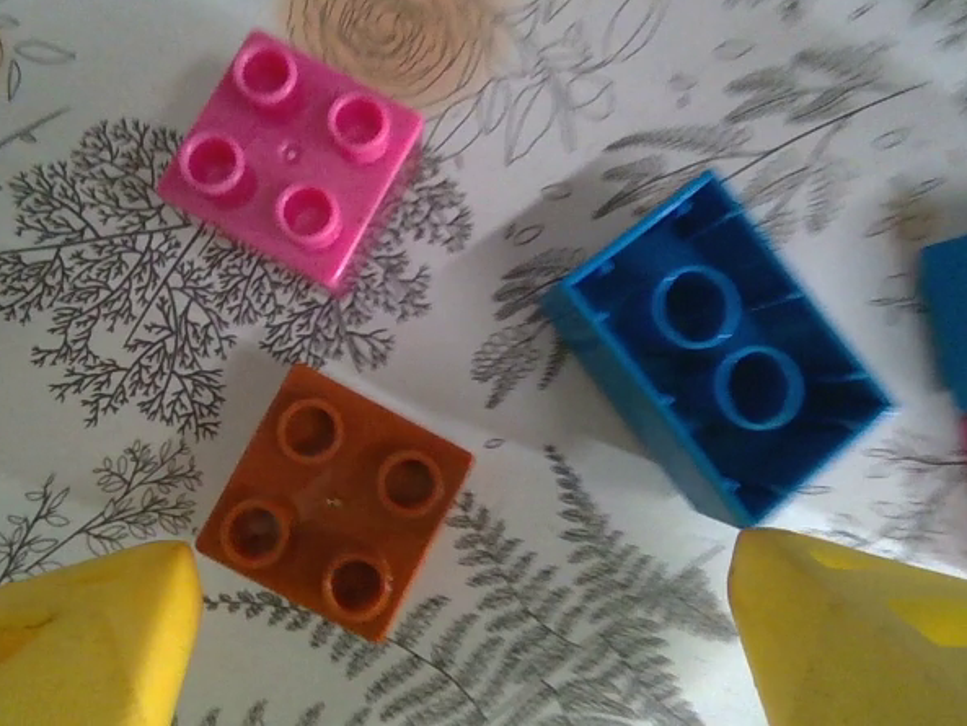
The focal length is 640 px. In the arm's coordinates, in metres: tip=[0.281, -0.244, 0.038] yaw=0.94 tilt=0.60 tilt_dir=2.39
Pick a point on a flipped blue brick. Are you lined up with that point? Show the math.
Flipped blue brick: at (723, 367)
Where the gripper would land if it went straight down: (453, 543)
Error right in the image ≈ 0.041 m
Error up in the image ≈ 0.029 m
Image right, in the arm's axes = (cos(yaw), sin(yaw)) = (cos(0.94), sin(0.94)) = (0.590, 0.808)
Image up, in the arm's axes = (-sin(yaw), cos(yaw)) = (-0.808, 0.590)
Move = error right × image right + error up × image up = 0.041 × (0.590, 0.808) + 0.029 × (-0.808, 0.590) = (0.001, 0.050) m
New position = tip + move = (0.281, -0.244) + (0.001, 0.050) = (0.282, -0.194) m
Length of the move = √(0.001² + 0.050²) = 0.050 m
Lined up (within 0.02 m)? 0.050 ≥ 0.02, so no
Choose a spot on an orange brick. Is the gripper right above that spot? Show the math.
Orange brick: at (335, 498)
Where the gripper would land if it went straight down: (453, 543)
Error right in the image ≈ -0.018 m
Error up in the image ≈ 0.010 m
Image right, in the arm's axes = (cos(yaw), sin(yaw)) = (cos(0.94), sin(0.94)) = (0.590, 0.808)
Image up, in the arm's axes = (-sin(yaw), cos(yaw)) = (-0.808, 0.590)
Move = error right × image right + error up × image up = -0.018 × (0.590, 0.808) + 0.010 × (-0.808, 0.590) = (-0.019, -0.009) m
New position = tip + move = (0.281, -0.244) + (-0.019, -0.009) = (0.262, -0.253) m
Length of the move = √((-0.019)² + (-0.009)²) = 0.021 m
Lined up (within 0.02 m)? 0.021 ≥ 0.02, so no
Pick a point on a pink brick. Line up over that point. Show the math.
Pink brick: at (291, 155)
Where the gripper would land if it went straight down: (453, 543)
Error right in the image ≈ -0.026 m
Error up in the image ≈ 0.063 m
Image right, in the arm's axes = (cos(yaw), sin(yaw)) = (cos(0.94), sin(0.94)) = (0.590, 0.808)
Image up, in the arm's axes = (-sin(yaw), cos(yaw)) = (-0.808, 0.590)
Move = error right × image right + error up × image up = -0.026 × (0.590, 0.808) + 0.063 × (-0.808, 0.590) = (-0.066, 0.016) m
New position = tip + move = (0.281, -0.244) + (-0.066, 0.016) = (0.215, -0.228) m
Length of the move = √((-0.066)² + 0.016²) = 0.068 m
Lined up before the move (within 0.02 m)? 0.068 ≥ 0.02, so no
